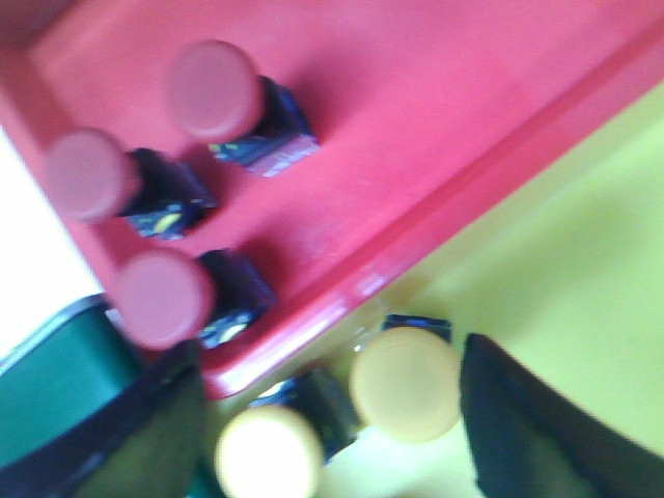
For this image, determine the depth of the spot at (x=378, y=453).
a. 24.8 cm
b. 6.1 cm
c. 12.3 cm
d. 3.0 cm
a.
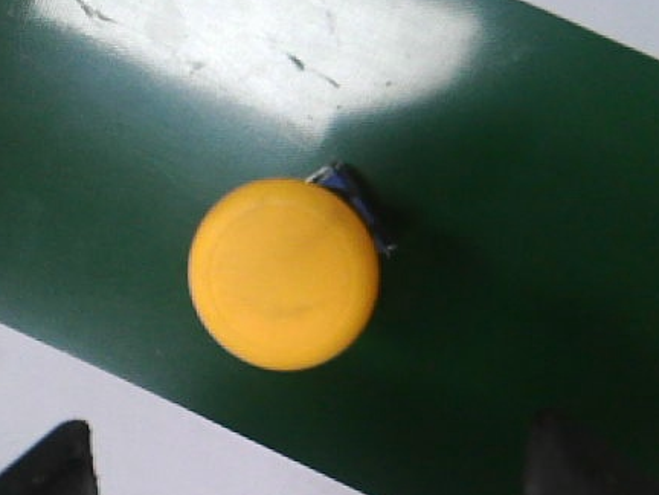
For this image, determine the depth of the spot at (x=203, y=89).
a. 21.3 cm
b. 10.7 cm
a.
